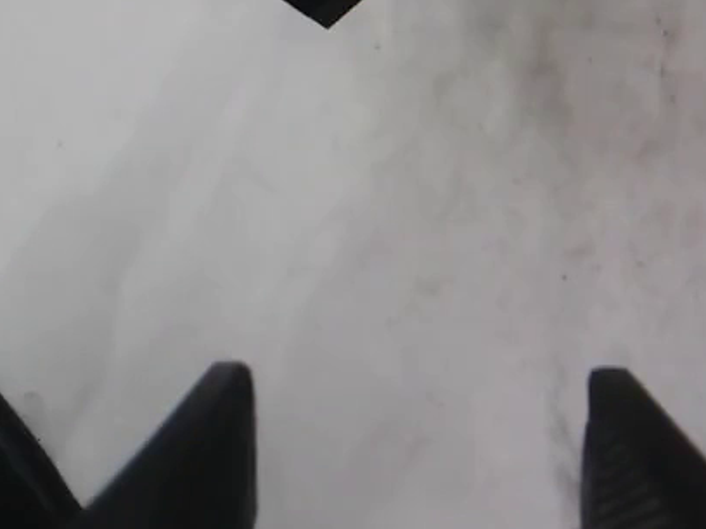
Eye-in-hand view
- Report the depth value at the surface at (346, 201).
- About 14.7 inches
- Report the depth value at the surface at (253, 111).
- About 16.0 inches
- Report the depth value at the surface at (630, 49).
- About 12.1 inches
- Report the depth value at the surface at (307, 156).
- About 15.2 inches
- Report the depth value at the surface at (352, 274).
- About 14.5 inches
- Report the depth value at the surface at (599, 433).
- About 4.3 inches
